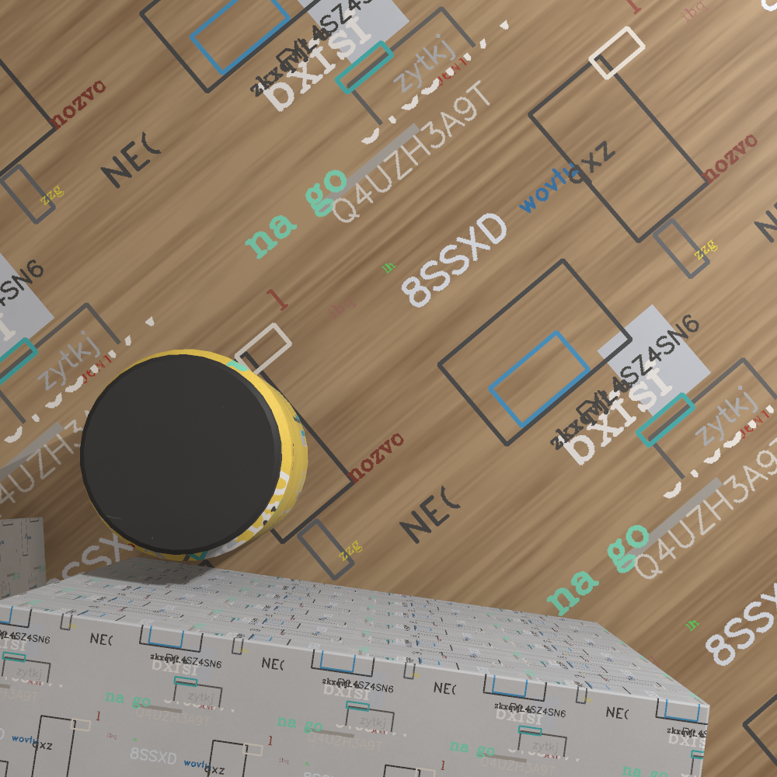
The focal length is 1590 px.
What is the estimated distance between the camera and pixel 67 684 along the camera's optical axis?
493 mm

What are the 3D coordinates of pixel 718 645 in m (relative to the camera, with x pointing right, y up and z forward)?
(0.159, -0.124, 0.767)

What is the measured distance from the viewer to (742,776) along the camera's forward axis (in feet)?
2.507

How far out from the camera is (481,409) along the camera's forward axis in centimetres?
77.4

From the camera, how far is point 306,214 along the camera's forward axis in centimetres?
77.9

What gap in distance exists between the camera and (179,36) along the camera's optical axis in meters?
0.784

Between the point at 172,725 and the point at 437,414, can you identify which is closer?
the point at 172,725

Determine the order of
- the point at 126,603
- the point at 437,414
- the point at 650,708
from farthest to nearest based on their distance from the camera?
the point at 437,414 > the point at 126,603 > the point at 650,708

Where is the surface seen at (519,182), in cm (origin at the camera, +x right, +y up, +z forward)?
(6.4, 10.1, 78.0)

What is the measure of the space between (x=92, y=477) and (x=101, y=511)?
0.046ft

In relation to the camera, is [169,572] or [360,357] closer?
[169,572]

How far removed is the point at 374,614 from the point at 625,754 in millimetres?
169

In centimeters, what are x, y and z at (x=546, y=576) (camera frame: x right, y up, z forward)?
(7.6, -9.1, 76.9)

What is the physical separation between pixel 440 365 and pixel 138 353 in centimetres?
14.7

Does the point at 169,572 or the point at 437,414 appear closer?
the point at 169,572

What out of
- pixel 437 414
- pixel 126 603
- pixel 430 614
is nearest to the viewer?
pixel 126 603

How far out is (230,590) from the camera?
660mm

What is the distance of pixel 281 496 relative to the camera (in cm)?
64.2

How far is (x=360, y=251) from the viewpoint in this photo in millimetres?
778

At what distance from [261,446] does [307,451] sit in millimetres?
141

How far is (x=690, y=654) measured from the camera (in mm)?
767

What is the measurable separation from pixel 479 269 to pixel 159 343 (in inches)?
6.30

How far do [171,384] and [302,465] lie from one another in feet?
0.384
